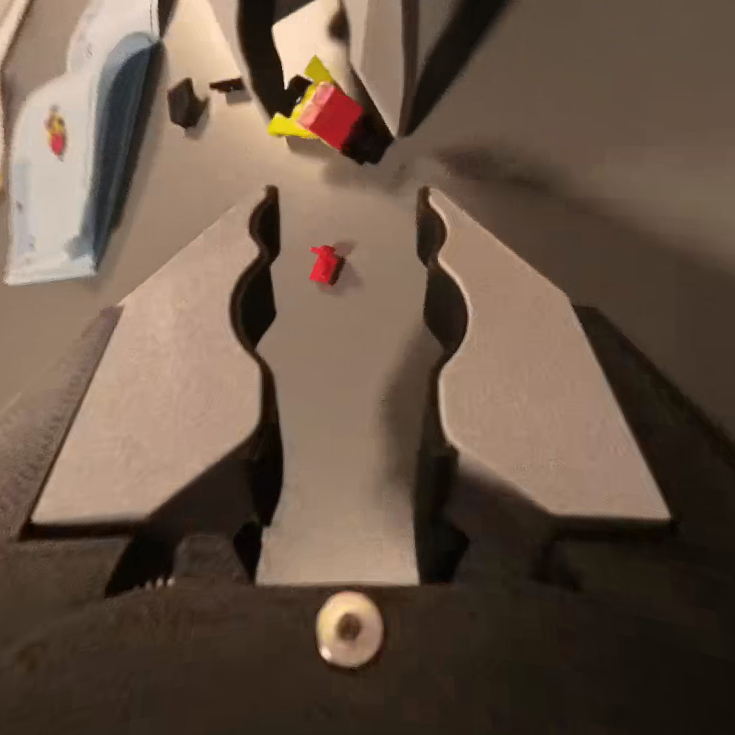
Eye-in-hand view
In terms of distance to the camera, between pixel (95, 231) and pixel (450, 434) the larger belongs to pixel (95, 231).
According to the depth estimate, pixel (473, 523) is 8cm from the camera.
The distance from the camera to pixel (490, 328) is 9cm.
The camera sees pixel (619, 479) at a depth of 7cm.
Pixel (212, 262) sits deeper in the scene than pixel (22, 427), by 3cm.
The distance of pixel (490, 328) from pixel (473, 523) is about 3cm.
